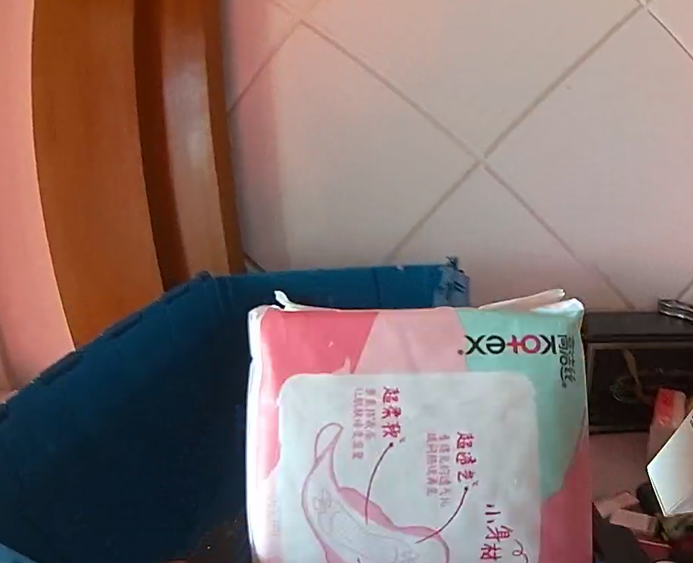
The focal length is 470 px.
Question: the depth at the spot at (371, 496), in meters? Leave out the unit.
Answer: 0.080

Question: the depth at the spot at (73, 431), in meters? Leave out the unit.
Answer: 0.416

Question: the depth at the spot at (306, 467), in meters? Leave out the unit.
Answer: 0.084

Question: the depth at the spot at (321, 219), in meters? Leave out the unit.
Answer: 0.834

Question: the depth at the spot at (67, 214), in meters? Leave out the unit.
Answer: 0.788

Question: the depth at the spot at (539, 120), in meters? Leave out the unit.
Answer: 0.692

